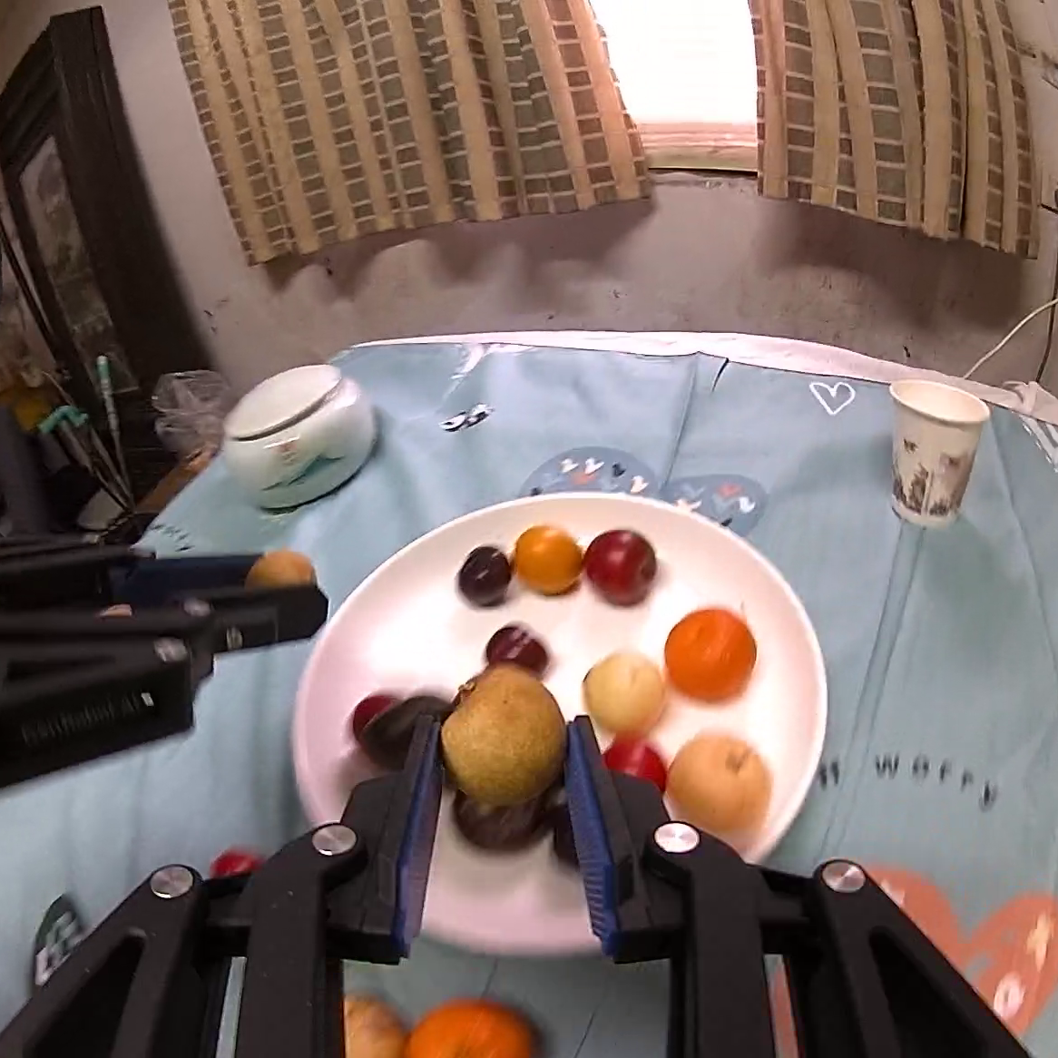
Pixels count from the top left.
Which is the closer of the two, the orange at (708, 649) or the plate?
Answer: orange
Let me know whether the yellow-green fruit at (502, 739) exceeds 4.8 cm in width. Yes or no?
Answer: no
